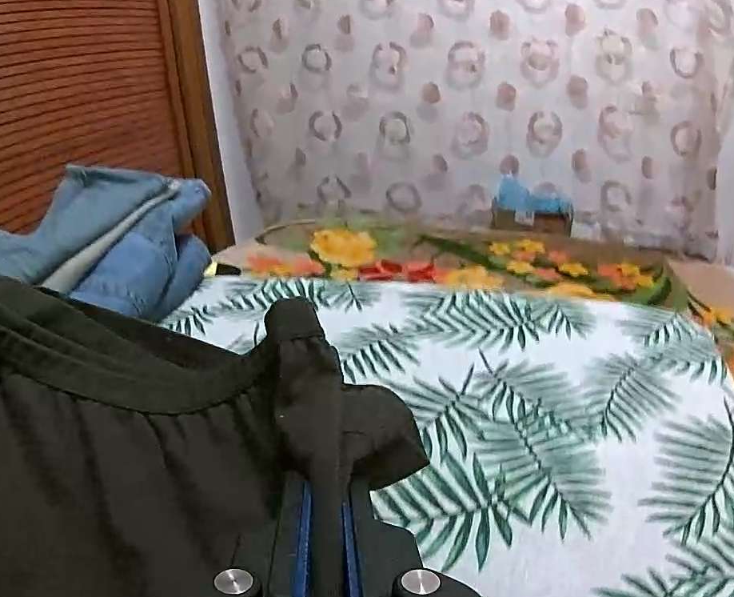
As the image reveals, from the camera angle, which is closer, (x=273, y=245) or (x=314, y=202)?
(x=273, y=245)

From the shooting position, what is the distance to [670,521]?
0.214 m

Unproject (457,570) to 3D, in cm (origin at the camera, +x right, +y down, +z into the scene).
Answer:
(4.5, 12.5, 20.5)

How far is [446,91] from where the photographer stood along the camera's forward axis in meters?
1.957

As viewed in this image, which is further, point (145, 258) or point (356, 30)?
point (356, 30)

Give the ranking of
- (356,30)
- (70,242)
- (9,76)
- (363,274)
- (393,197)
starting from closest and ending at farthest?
1. (70,242)
2. (9,76)
3. (363,274)
4. (356,30)
5. (393,197)

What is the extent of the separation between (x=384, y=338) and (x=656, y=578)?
0.915ft

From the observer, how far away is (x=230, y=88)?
221.1 cm

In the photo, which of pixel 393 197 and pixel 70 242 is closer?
pixel 70 242

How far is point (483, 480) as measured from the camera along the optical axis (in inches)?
10.21

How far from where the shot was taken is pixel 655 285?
1.125 metres

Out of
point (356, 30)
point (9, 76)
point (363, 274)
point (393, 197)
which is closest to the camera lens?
point (9, 76)

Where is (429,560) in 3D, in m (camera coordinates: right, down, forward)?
(0.032, 0.123, 0.212)

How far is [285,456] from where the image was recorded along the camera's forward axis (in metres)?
0.115

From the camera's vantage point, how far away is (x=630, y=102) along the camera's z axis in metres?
1.705

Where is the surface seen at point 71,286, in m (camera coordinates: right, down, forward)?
(-0.251, -0.016, 0.374)

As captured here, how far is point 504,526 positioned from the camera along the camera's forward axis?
0.227 m

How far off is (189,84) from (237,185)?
3.427 feet

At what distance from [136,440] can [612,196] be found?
210.7 centimetres

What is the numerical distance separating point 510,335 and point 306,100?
201.1 cm

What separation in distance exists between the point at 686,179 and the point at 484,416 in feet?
6.459

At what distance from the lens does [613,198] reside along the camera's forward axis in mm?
1878

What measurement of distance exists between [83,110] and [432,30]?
145.2 centimetres
